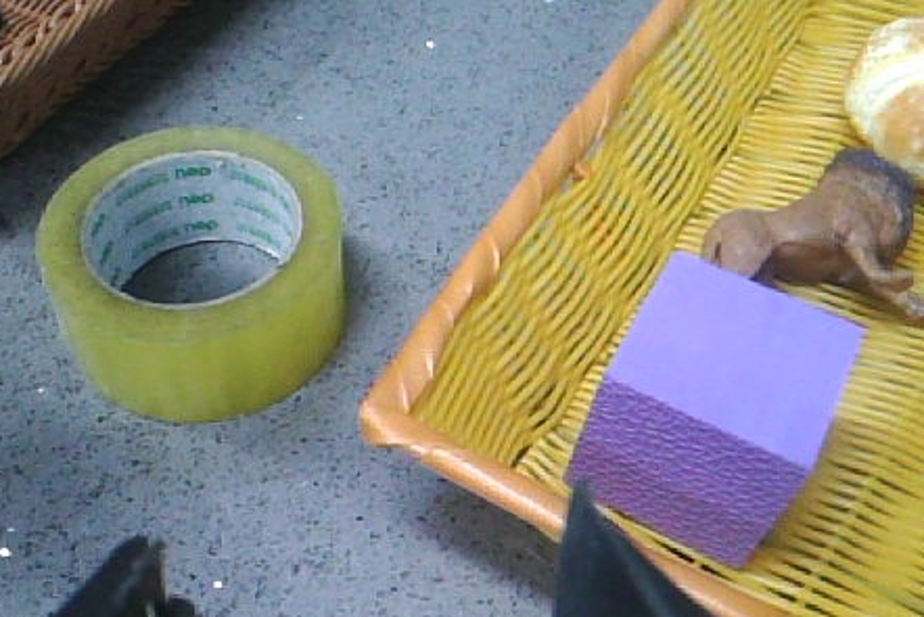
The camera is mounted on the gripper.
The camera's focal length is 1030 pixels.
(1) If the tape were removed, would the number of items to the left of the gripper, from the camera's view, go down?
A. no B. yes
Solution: B
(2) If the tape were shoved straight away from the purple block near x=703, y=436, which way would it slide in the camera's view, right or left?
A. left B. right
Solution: A
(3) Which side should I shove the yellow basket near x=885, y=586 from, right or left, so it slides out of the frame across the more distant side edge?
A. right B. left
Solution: A
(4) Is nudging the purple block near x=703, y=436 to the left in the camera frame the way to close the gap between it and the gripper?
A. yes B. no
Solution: A
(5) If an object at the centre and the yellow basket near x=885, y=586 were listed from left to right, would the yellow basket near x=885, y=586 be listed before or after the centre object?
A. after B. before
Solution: A
